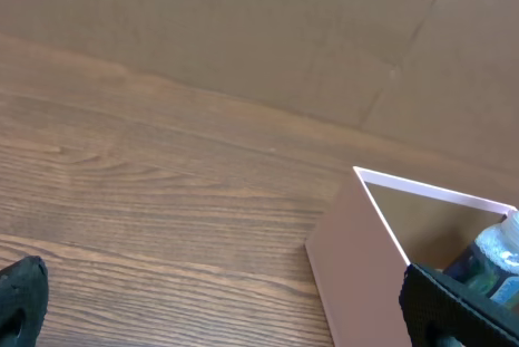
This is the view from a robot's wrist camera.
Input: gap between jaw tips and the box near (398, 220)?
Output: roughly 33.0cm
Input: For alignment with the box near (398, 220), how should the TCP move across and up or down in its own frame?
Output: right by 17.7cm, down by 15.8cm
